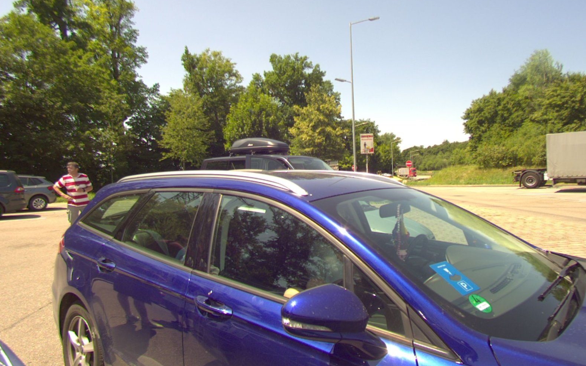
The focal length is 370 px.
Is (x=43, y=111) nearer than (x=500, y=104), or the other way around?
(x=43, y=111)

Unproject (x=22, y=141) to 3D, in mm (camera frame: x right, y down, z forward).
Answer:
(-17176, -2609, 23751)

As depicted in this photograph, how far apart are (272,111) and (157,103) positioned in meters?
19.7

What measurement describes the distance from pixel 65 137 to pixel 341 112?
18.5 metres

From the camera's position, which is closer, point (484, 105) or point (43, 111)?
point (43, 111)

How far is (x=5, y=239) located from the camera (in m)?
9.00

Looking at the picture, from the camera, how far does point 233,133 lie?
113 ft

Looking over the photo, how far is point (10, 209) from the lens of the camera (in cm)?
1320

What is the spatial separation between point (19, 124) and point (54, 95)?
158 inches

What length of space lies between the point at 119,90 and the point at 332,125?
2227 centimetres

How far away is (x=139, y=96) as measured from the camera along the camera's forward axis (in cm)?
4151

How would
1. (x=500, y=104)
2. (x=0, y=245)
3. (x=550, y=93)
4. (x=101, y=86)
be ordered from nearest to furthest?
(x=0, y=245) < (x=101, y=86) < (x=550, y=93) < (x=500, y=104)

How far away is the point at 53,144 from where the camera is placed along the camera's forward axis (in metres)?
24.5

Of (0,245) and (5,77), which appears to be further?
(5,77)

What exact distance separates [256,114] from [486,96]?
32.6 meters

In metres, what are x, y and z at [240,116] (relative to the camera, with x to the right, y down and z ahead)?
(-4.93, -6.18, 35.11)

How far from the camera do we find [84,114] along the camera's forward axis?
27.5 meters

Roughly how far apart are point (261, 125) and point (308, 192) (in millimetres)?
32889

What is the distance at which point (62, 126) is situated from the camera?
2761 cm

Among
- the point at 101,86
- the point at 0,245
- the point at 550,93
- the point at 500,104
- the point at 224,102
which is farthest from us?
the point at 224,102

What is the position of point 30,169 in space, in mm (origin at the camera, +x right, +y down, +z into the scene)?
(-18919, -942, 27000)

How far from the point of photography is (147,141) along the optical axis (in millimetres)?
40157

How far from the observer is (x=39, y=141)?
24319 mm
